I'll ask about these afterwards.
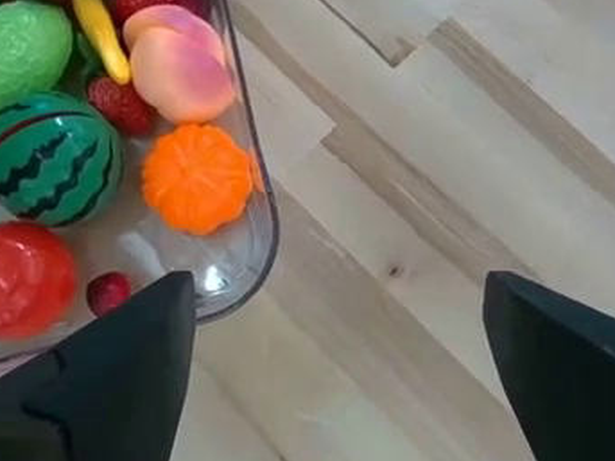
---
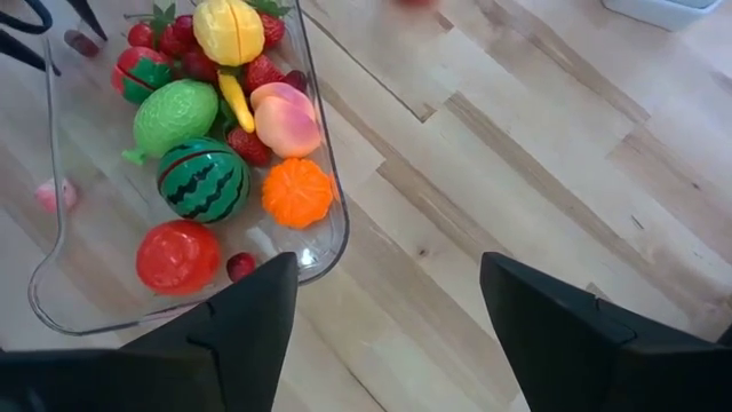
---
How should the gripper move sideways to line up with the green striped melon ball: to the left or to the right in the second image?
Left
